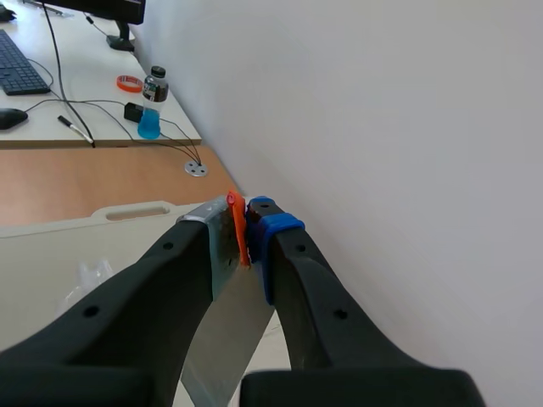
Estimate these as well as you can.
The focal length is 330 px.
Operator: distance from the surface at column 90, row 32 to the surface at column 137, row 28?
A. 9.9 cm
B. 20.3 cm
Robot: B. 20.3 cm
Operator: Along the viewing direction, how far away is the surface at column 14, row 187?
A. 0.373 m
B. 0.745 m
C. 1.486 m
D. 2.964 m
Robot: B. 0.745 m
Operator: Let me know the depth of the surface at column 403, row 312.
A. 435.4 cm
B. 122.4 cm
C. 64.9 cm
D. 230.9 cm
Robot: C. 64.9 cm
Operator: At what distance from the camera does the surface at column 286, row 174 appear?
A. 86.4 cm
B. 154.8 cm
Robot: A. 86.4 cm
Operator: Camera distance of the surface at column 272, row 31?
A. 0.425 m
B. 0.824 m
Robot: B. 0.824 m
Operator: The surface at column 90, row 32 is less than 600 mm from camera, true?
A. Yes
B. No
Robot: B. No
